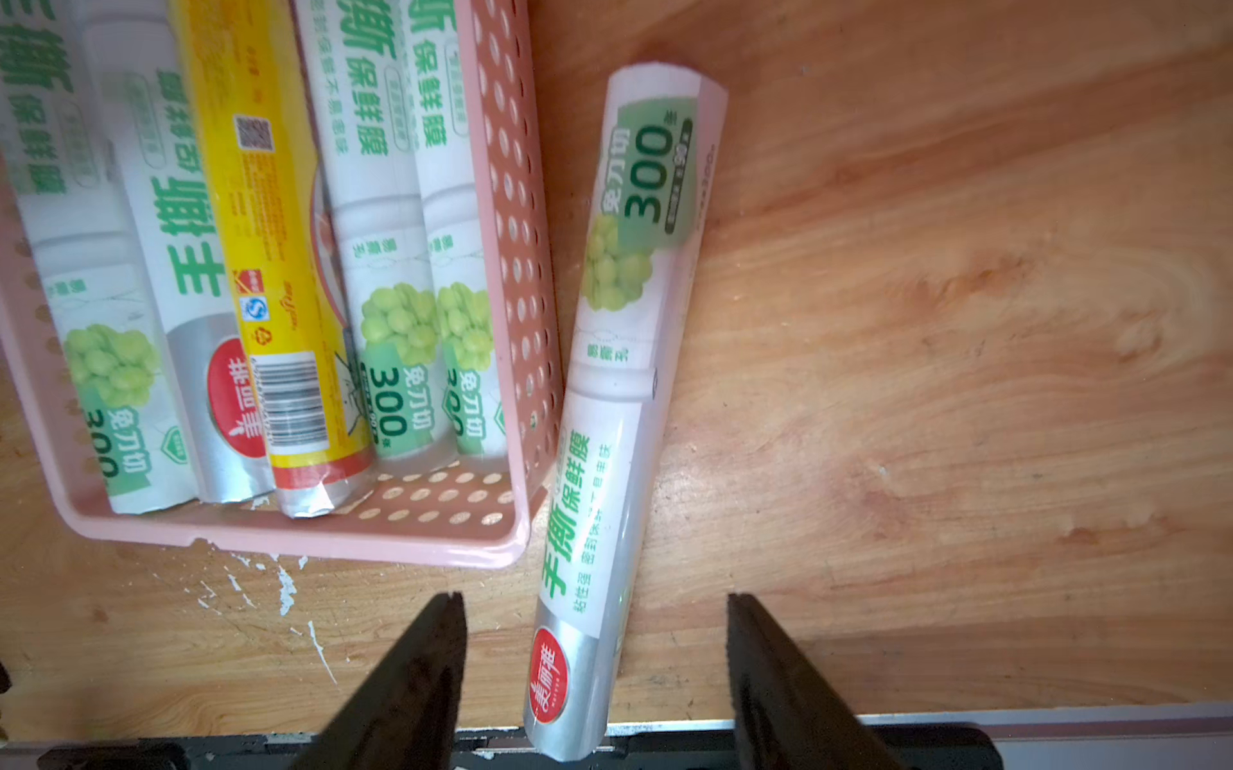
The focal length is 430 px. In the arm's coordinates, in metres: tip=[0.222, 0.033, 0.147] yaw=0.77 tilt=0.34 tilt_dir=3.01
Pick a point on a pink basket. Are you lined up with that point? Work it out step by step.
Pink basket: at (451, 517)
Going straight down, the gripper lands at: (656, 452)
Offset right in the picture ≈ -0.084 m
Offset up in the picture ≈ -0.025 m
Picture right, in the arm's axes = (cos(yaw), sin(yaw)) = (cos(0.77), sin(0.77)) = (0.718, 0.696)
Picture up, in the arm's axes = (-sin(yaw), cos(yaw)) = (-0.696, 0.718)
Move = offset right × picture right + offset up × picture up = -0.084 × (0.718, 0.696) + (-0.025) × (-0.696, 0.718) = (-0.043, -0.076) m
Goal = tip + move = (0.222, 0.033) + (-0.043, -0.076) = (0.179, -0.043) m
Distance to move = √((-0.043)² + (-0.076)²) = 0.087 m
Lined up (within 0.02 m)? 0.087 ≥ 0.02, so no
